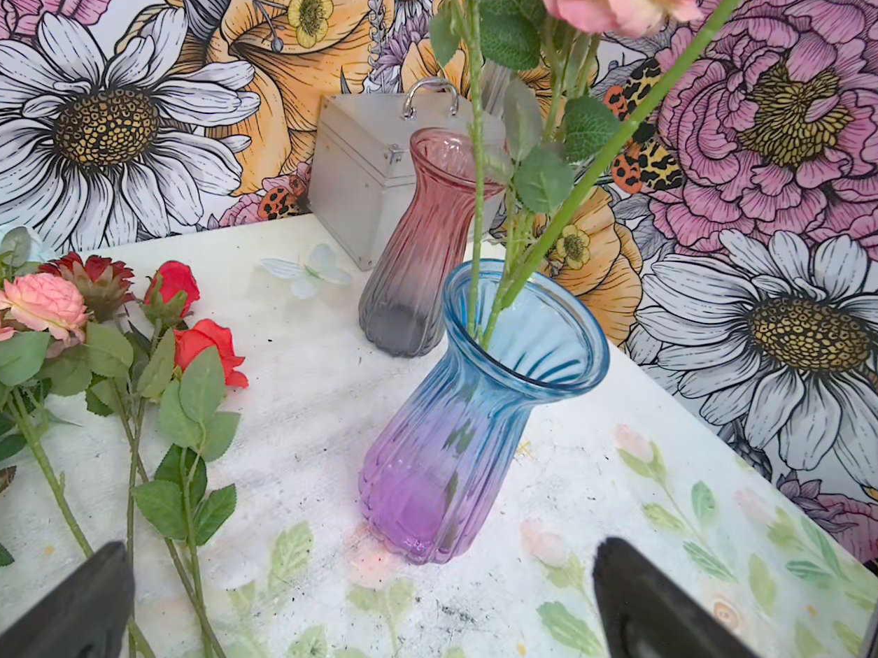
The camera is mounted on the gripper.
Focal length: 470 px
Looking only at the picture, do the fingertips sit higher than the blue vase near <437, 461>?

nope

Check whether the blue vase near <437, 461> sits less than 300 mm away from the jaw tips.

yep

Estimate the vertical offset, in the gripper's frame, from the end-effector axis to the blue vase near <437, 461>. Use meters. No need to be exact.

down: 0.14

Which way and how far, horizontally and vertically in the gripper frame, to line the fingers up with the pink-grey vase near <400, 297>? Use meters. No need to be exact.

right: 0.03, down: 0.13

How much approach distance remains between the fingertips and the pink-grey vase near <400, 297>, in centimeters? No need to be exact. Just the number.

38

